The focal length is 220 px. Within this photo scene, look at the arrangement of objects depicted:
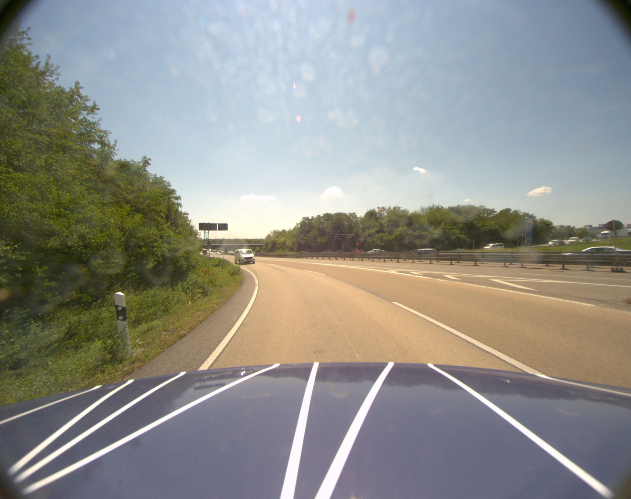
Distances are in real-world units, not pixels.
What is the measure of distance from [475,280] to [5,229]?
14613mm

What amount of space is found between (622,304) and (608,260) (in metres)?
13.9

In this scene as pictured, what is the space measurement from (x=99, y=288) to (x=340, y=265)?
16.9 metres

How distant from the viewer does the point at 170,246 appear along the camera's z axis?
1093 cm

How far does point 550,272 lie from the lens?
13.7 metres

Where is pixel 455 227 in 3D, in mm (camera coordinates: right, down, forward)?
(45601, -7885, 72703)

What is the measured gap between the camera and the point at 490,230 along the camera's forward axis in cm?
6986

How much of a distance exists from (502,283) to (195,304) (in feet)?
40.6

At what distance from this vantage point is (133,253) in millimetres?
8486

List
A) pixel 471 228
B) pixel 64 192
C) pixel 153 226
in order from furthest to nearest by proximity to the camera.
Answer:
pixel 471 228 → pixel 153 226 → pixel 64 192

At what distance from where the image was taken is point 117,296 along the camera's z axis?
7.39 meters

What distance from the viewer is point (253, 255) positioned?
29434 millimetres

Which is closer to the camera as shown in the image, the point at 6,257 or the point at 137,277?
the point at 6,257

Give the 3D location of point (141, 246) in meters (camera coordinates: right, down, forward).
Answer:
(-7.04, -0.21, 8.88)

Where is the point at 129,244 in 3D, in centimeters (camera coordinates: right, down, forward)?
(-687, -26, 814)

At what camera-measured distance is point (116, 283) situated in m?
7.30

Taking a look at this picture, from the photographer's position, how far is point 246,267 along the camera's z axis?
2480cm

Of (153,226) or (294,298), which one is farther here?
(153,226)

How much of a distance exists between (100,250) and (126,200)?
505cm

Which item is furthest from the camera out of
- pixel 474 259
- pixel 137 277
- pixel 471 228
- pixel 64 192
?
pixel 471 228

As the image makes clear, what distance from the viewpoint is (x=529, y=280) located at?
10059 mm

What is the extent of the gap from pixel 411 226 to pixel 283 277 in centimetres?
6950

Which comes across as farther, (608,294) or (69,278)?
(608,294)
